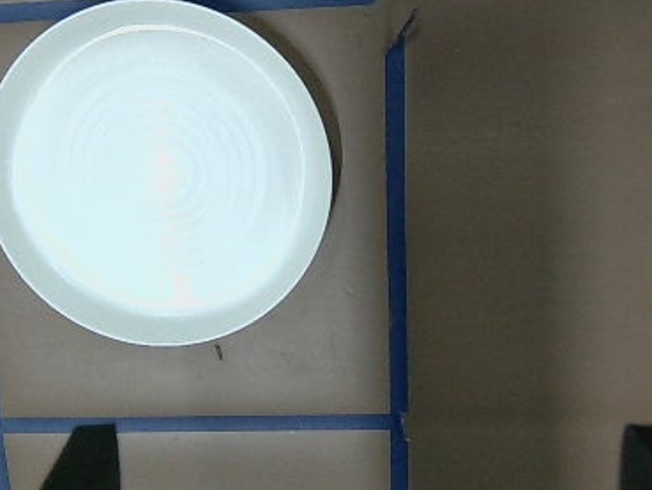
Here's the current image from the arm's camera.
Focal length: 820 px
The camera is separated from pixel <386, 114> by 0.421 metres.
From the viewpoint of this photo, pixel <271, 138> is 0.419 metres away.
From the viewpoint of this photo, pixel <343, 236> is 0.441 metres away.
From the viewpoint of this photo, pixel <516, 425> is 0.471 metres away.
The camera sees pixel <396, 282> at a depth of 0.448 metres.
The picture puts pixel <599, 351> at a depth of 0.457 metres.
